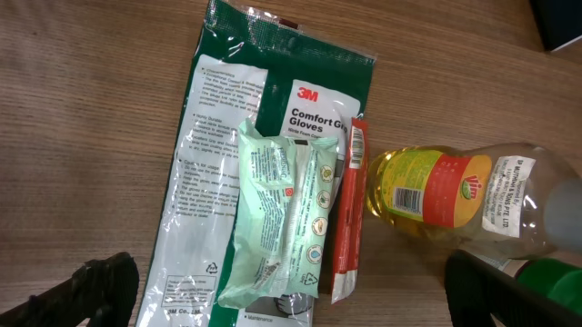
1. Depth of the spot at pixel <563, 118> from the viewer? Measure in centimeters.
roughly 30.8 cm
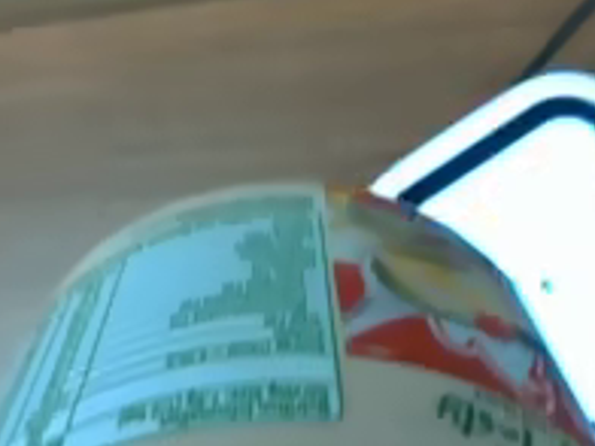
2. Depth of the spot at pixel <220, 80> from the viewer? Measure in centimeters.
roughly 41.9 cm
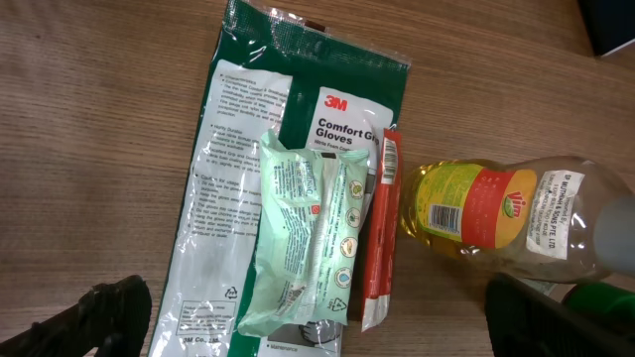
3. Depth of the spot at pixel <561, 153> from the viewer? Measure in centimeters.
roughly 29.2 cm
